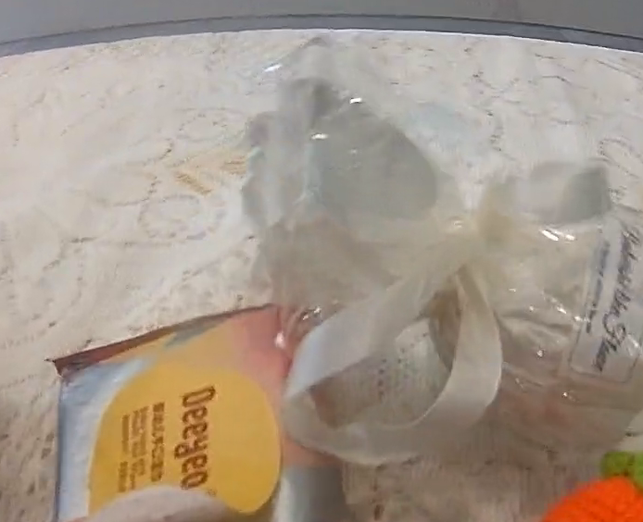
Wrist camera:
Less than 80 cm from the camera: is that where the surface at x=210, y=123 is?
Yes.
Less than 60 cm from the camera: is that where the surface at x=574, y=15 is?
No.
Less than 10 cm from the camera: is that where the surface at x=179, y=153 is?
No.
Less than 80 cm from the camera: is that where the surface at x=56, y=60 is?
Yes.
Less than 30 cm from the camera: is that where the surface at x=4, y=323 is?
Yes.
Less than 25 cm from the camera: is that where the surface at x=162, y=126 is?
No.
